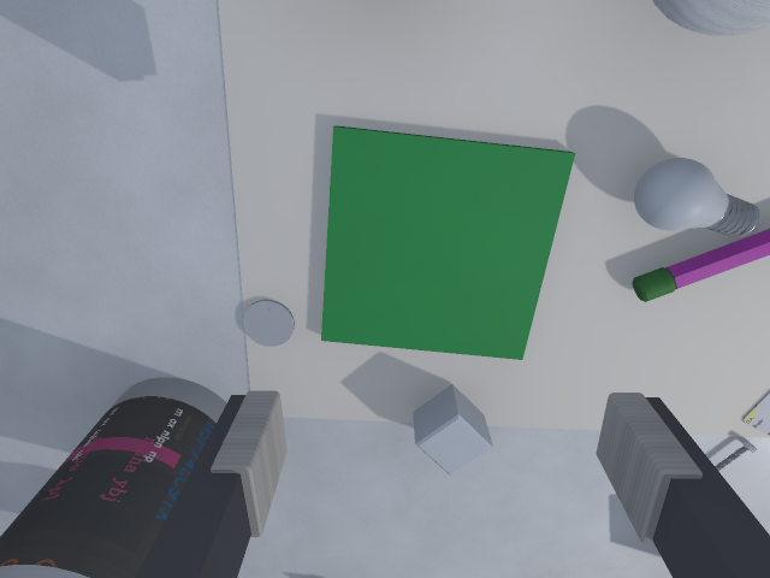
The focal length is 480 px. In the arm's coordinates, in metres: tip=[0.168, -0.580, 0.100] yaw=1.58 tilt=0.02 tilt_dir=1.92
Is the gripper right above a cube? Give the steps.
Cube: pixel (451, 430)
Going straight down, the gripper lands at: (420, 286)
Gap right in the image: about 0.013 m
Gap up in the image: about -0.059 m
Image right, in the arm's axes = (cos(yaw), sin(yaw)) = (cos(1.58), sin(1.58)) = (-0.009, 1.000)
Image up, in the arm's axes = (-sin(yaw), cos(yaw)) = (-1.000, -0.009)
Move = gap right * image right + gap up * image up = 0.013 * (-0.009, 1.000) + (-0.059) * (-1.000, -0.009) = (0.059, 0.014) m
New position = tip + move = (0.168, -0.580) + (0.059, 0.014) = (0.227, -0.566) m
Distance to move = sqrt(0.059^2 + 0.014^2) = 0.061 m
Lined up (within 0.02 m)? 0.061 >= 0.02, so no
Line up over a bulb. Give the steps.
Bulb: pixel (691, 200)
Going straight down, the gripper lands at: (420, 286)
Gap right in the image: about 0.090 m
Gap up in the image: about 0.040 m
Image right, in the arm's axes = (cos(yaw), sin(yaw)) = (cos(1.58), sin(1.58)) = (-0.009, 1.000)
Image up, in the arm's axes = (-sin(yaw), cos(yaw)) = (-1.000, -0.009)
Move = gap right * image right + gap up * image up = 0.090 * (-0.009, 1.000) + 0.040 * (-1.000, -0.009) = (-0.041, 0.090) m
New position = tip + move = (0.168, -0.580) + (-0.041, 0.090) = (0.127, -0.490) m
Distance to move = sqrt((-0.041)^2 + 0.090^2) = 0.099 m
Lined up before moving (within 0.02 m)? 0.099 >= 0.02, so no
